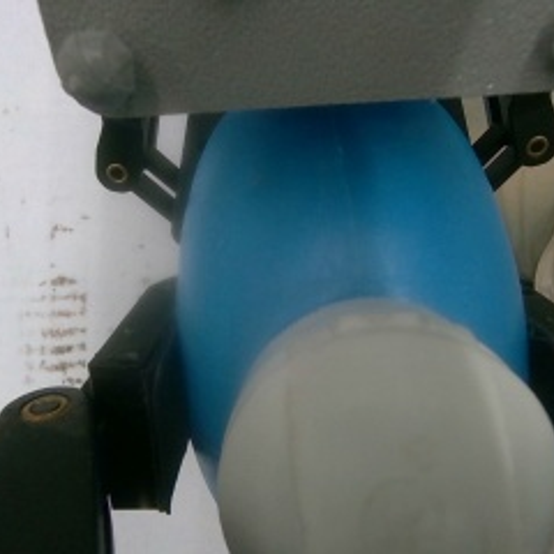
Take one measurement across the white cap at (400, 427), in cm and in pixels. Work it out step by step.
Physical span ≈ 3.8 cm
Opposite edges: (229, 427), (550, 427)
Span in the image = 550 - 229 = 321 px
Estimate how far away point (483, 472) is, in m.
0.05
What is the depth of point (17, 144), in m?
0.32
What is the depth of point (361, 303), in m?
0.07
